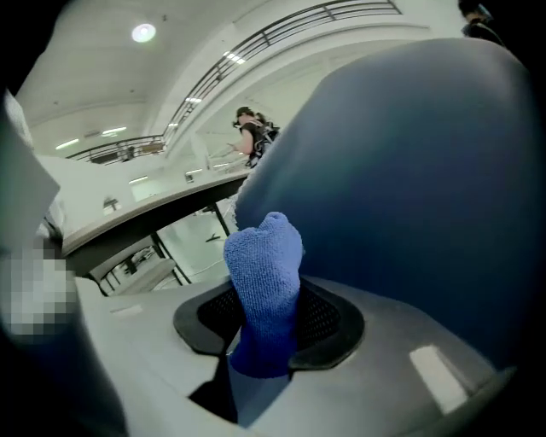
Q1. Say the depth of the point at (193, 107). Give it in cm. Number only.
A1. 263.3

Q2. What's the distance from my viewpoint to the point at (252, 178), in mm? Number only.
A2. 156

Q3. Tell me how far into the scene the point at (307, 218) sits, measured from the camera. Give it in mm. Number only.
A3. 126

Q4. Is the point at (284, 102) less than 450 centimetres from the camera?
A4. Yes

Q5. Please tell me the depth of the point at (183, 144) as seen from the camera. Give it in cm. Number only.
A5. 316.2

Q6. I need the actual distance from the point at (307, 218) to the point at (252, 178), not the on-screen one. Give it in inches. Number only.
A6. 3.3

